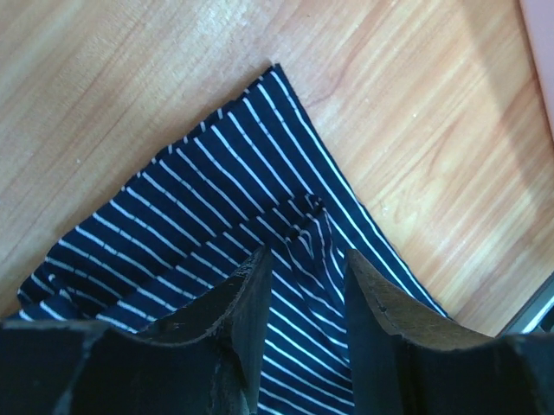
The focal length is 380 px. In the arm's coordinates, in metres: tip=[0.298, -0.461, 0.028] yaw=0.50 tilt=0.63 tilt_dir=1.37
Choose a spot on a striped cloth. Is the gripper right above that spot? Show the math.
Striped cloth: at (243, 188)
Going straight down, the gripper lands at: (300, 247)
Offset right in the picture: about -0.022 m
Offset up in the picture: about 0.028 m
Picture right, in the arm's axes = (cos(yaw), sin(yaw)) = (cos(0.50), sin(0.50)) = (0.878, 0.479)
Picture up, in the arm's axes = (-sin(yaw), cos(yaw)) = (-0.479, 0.878)
Move = offset right * picture right + offset up * picture up = -0.022 * (0.878, 0.479) + 0.028 * (-0.479, 0.878) = (-0.033, 0.014) m
New position = tip + move = (0.298, -0.461) + (-0.033, 0.014) = (0.265, -0.447) m
Length of the move = sqrt((-0.033)^2 + 0.014^2) = 0.036 m
Lined up (within 0.02 m)? 0.036 >= 0.02, so no
